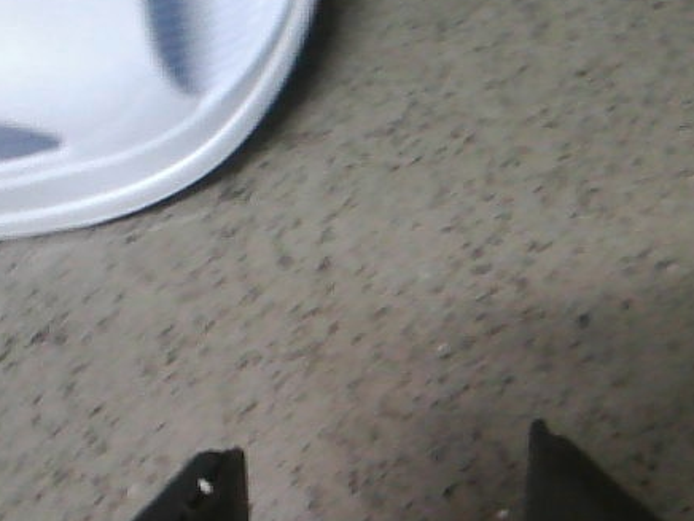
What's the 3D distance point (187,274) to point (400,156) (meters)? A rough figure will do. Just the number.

0.07

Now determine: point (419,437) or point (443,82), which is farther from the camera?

point (443,82)

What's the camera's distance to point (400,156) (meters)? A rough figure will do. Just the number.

0.23

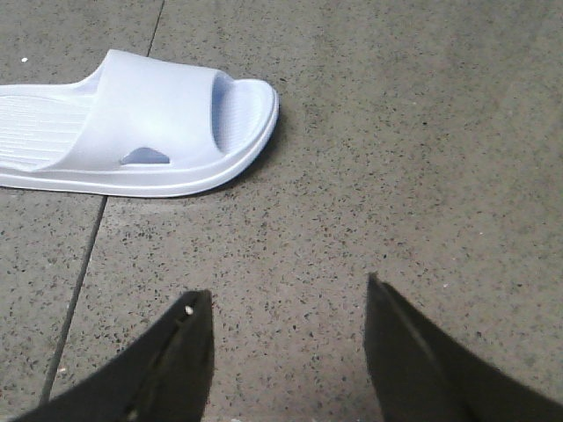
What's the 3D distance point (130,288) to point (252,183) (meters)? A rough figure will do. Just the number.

0.11

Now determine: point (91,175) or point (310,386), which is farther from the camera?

point (91,175)

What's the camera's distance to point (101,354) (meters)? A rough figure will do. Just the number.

0.24

